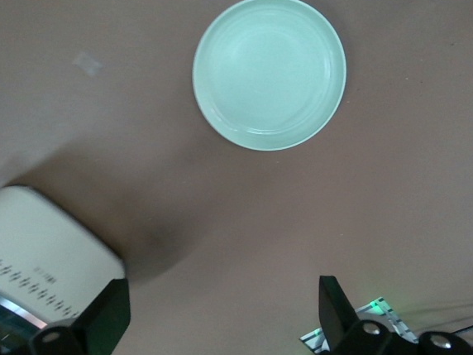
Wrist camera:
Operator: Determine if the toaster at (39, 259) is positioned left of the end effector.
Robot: yes
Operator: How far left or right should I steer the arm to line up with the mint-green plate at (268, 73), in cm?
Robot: right by 3.9 cm
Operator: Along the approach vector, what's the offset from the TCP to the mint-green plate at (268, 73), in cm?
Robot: 28.1 cm
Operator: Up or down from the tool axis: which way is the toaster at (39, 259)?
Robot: down
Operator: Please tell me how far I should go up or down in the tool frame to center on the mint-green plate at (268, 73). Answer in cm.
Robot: up by 15.9 cm
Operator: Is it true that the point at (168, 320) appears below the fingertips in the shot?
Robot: yes
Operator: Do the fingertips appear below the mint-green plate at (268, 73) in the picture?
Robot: yes
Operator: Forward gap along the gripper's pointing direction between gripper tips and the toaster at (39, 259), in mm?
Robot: 260 mm
